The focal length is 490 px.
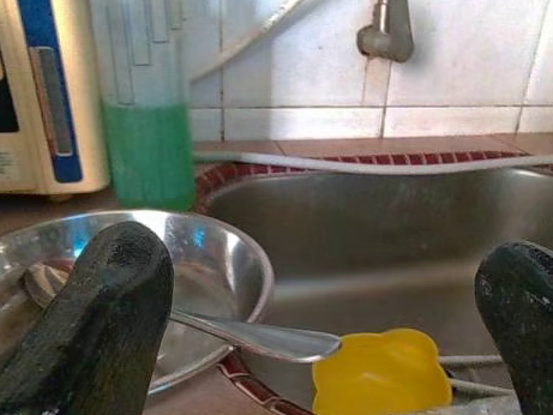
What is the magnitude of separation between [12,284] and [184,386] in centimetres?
10.9

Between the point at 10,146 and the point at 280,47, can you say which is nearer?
the point at 10,146

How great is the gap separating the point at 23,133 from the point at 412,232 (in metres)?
0.389

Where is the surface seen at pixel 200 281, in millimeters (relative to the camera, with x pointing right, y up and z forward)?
(-43, -43, 276)

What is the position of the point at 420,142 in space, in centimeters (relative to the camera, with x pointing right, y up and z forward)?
(17.2, 7.7, 57.5)

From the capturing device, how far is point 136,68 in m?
0.318

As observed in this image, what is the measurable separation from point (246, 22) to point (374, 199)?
0.224 m

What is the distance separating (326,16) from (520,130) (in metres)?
0.309

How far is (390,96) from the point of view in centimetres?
57.0

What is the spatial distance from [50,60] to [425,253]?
42.0cm

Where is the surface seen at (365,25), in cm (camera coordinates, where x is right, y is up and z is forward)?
(9.7, 19.6, 53.0)

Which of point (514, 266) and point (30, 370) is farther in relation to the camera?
point (514, 266)

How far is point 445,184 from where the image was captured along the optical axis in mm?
520

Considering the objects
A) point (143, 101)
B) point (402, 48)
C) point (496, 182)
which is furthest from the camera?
point (496, 182)

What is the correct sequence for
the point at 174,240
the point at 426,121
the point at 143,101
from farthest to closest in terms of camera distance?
the point at 426,121
the point at 143,101
the point at 174,240

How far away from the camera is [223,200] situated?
44.5 cm

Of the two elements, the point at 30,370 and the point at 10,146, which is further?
the point at 10,146

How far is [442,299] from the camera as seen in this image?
0.529m

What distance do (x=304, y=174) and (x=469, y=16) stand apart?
10.97 inches

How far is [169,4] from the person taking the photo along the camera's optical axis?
0.314m

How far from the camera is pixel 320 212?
1.636ft

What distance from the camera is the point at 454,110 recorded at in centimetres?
59.8

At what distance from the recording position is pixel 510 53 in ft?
1.928
